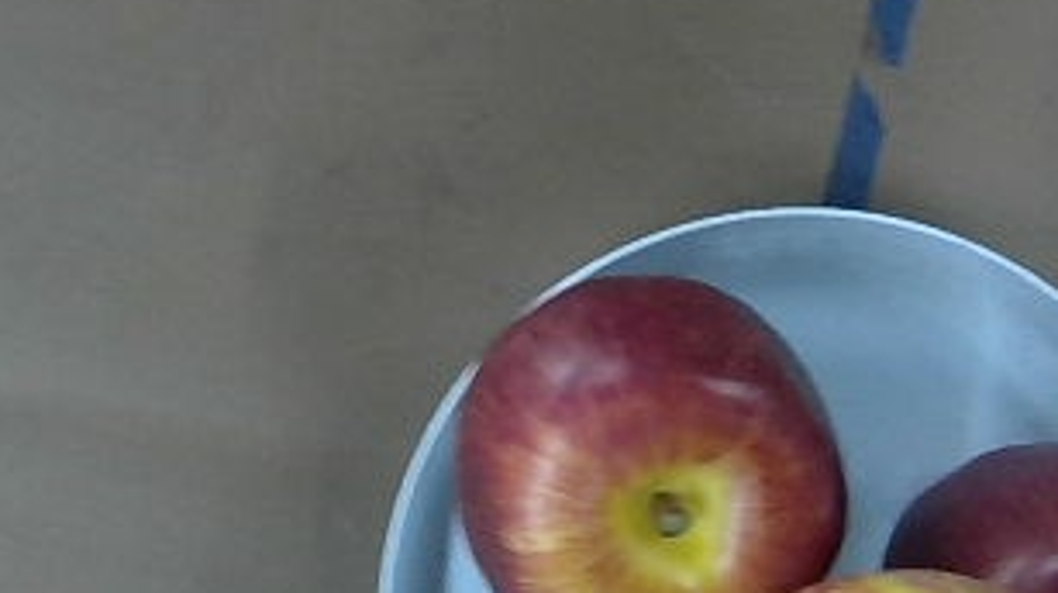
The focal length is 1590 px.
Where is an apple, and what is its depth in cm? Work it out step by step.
Position in the image: (656, 484)
Edges: (491, 585), (790, 353)
Apparent span = sqrt((790 - 491)^2 + (585 - 353)^2) = 378 px
Physical span ≈ 7.1 cm
Distance = focal length * physical span / apparent span = 1590 * 7.1 / 378 = 29.9 cm
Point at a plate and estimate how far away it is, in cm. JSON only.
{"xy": [939, 346], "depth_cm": 35.1}
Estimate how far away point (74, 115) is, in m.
0.350
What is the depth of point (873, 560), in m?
0.358
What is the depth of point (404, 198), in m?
0.353
